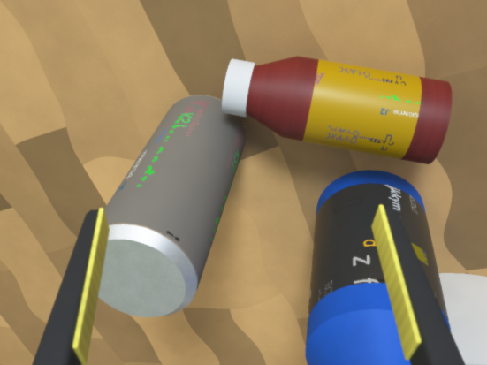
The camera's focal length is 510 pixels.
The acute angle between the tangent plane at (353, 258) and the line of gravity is 0°.
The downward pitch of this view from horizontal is 54°.
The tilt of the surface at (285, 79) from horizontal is 53°.
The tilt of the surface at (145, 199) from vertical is 0°.
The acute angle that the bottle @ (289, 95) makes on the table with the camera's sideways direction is 7°.
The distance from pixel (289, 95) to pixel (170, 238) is 99 millimeters.
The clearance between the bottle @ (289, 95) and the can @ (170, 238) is 5 millimeters.
